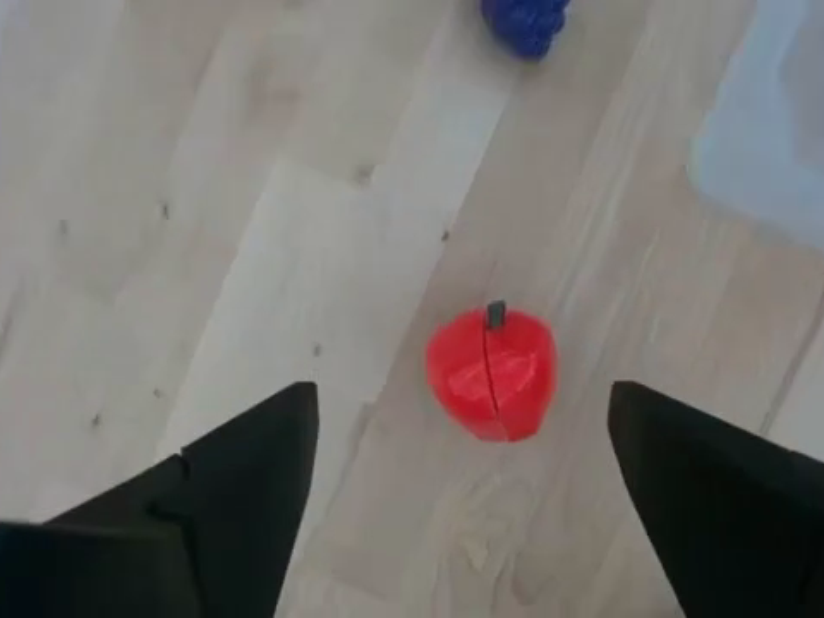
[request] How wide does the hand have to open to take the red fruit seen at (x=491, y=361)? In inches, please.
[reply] Close to 2.2 inches.
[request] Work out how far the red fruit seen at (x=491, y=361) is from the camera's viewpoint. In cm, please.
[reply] 23.2 centimetres, roughly.
